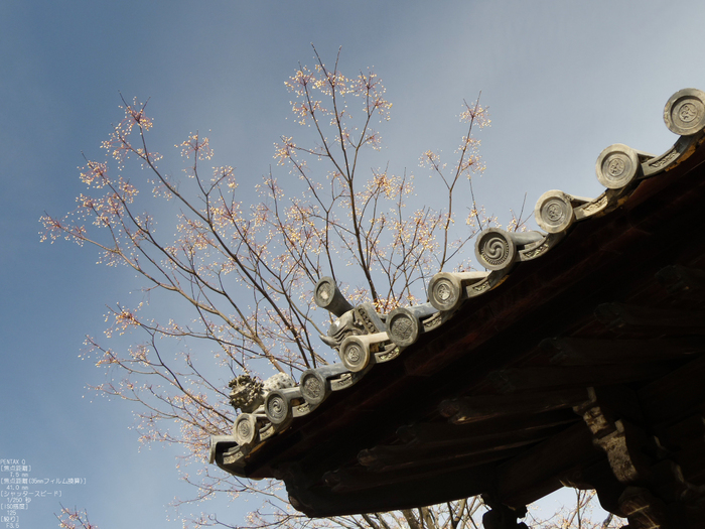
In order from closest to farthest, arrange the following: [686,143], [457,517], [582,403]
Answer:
[686,143], [582,403], [457,517]

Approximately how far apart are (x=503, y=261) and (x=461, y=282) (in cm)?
22

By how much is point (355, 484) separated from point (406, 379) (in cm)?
89

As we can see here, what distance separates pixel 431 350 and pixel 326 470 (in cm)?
143

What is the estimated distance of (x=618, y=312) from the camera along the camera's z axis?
2814 mm

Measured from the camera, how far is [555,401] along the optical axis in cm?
341

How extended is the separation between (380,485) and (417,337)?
1.78m

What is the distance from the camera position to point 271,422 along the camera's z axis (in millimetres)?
3441

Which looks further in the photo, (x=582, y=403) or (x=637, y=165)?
(x=582, y=403)

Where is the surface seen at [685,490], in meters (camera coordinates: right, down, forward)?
(1.87, 1.26, 3.42)

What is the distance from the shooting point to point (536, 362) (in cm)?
342

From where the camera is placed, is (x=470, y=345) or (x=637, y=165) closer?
(x=637, y=165)

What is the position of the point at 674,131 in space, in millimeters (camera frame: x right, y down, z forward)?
(1097, -453, 2080)

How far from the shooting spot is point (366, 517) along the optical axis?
759 centimetres

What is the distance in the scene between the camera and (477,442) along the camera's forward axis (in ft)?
12.8

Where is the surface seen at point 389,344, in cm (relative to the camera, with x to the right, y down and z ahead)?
(18, 39, 298)

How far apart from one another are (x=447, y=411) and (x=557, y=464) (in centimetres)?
164

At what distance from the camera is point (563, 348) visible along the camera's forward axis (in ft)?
9.53

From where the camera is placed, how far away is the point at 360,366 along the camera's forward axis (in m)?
2.97

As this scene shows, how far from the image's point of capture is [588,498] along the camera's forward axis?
909 cm

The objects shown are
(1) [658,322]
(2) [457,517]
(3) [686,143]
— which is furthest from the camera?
(2) [457,517]

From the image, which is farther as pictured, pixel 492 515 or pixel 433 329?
pixel 492 515

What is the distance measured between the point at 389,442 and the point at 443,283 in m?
1.66
